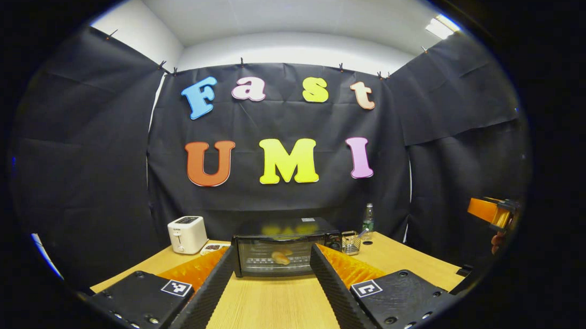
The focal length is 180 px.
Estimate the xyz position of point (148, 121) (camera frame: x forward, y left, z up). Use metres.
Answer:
(0.723, 0.846, 0.311)

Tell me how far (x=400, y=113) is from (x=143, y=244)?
1852mm

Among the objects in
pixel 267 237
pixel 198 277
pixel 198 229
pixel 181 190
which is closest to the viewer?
pixel 198 277

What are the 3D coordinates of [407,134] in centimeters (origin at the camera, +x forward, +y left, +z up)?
(96.3, -77.9, 24.3)

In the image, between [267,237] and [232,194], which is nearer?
[267,237]

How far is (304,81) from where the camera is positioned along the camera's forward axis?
1055mm

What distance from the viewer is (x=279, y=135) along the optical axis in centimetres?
97.1

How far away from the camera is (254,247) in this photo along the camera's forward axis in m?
0.42

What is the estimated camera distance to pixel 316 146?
3.190ft

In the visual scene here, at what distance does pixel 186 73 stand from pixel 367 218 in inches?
63.04

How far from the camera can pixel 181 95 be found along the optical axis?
91.0cm

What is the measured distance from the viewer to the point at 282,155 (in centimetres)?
94.1

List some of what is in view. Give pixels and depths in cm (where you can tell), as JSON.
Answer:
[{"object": "wooden table", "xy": [268, 308]}, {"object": "bottle", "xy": [368, 220], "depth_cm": 71.1}, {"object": "golden bun-like food", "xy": [281, 256], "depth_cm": 44.0}, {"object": "clear holder", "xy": [351, 243]}, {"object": "white toaster", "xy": [187, 234], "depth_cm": 51.5}, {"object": "small dish", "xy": [214, 247]}]

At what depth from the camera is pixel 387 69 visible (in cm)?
112.3

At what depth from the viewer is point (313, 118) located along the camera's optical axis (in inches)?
39.62

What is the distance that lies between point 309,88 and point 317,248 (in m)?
1.14

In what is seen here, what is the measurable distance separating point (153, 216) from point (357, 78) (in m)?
1.73

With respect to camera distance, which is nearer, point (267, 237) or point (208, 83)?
point (267, 237)
